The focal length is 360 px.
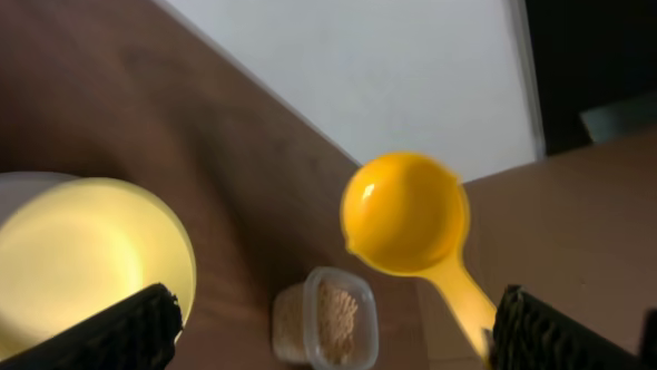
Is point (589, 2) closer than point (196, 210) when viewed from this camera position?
No

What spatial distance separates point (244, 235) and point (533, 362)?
392 mm

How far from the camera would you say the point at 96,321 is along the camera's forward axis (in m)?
0.072

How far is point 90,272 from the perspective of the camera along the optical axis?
24.4 centimetres

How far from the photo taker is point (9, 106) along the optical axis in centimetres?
26.8

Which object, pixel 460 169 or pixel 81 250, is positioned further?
pixel 460 169

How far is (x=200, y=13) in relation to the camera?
0.447 meters

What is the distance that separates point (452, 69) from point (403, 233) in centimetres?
46.6

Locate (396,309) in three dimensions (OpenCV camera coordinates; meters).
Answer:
(0.149, 0.269, 0.782)

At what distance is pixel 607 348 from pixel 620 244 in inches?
32.75

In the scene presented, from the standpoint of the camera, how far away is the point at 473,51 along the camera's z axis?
551 millimetres

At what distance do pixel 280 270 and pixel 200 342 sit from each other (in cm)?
15.0

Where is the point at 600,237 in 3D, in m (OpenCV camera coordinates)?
(0.560, 0.109, 0.719)

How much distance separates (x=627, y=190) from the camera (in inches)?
28.37

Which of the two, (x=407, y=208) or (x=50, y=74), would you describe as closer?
(x=407, y=208)

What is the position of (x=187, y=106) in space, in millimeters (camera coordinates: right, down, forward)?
(-162, -90, 421)

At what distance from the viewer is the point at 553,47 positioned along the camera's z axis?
562 mm

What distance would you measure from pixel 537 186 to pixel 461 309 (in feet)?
2.556

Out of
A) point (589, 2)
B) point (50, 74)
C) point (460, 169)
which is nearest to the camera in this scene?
point (50, 74)

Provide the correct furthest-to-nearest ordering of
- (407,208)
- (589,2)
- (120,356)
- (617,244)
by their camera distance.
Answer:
(617,244), (589,2), (407,208), (120,356)

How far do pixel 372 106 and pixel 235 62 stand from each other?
0.817ft

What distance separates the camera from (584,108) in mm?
718

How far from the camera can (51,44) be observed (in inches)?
12.04
